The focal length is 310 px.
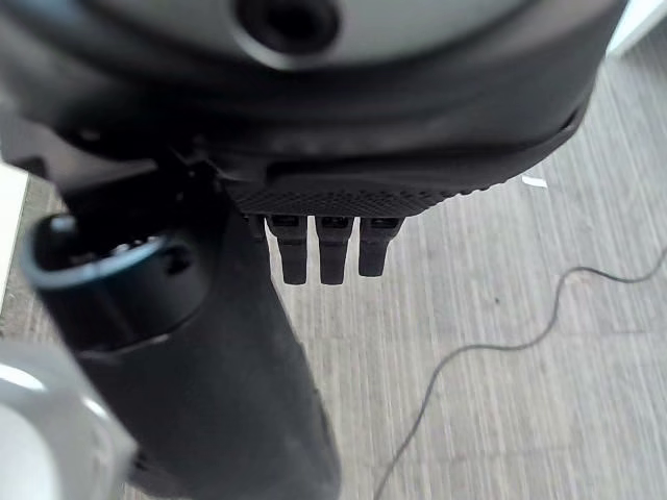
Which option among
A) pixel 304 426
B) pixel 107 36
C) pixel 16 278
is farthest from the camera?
pixel 16 278

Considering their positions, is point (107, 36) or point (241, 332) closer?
point (107, 36)

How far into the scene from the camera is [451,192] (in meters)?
0.07

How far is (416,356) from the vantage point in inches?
25.82

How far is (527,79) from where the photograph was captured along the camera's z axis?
4.8 cm

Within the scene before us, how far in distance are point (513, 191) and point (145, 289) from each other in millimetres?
888

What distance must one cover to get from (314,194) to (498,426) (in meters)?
0.75

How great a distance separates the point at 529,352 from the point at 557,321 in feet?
0.33

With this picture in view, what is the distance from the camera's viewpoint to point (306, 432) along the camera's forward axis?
82 millimetres

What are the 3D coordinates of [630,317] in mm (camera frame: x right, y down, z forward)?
(695, 130, 734)

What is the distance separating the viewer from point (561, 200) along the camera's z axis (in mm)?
793

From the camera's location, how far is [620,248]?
0.78 meters

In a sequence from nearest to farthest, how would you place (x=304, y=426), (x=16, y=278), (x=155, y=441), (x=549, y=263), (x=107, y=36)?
(x=107, y=36) < (x=155, y=441) < (x=304, y=426) < (x=16, y=278) < (x=549, y=263)

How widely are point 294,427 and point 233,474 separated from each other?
0.054ft

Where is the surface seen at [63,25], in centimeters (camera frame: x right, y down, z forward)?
(-3.2, -2.8, 3.7)

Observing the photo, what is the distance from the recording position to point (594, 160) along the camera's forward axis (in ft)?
2.73

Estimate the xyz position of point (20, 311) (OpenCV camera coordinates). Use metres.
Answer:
(-0.552, 0.089, 0.555)

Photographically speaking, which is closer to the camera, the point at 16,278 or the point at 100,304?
the point at 100,304

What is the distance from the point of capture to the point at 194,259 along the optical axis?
52mm

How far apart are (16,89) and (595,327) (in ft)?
3.12

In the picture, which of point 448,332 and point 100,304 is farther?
point 448,332

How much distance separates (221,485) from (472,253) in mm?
741

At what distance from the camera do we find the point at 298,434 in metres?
0.08
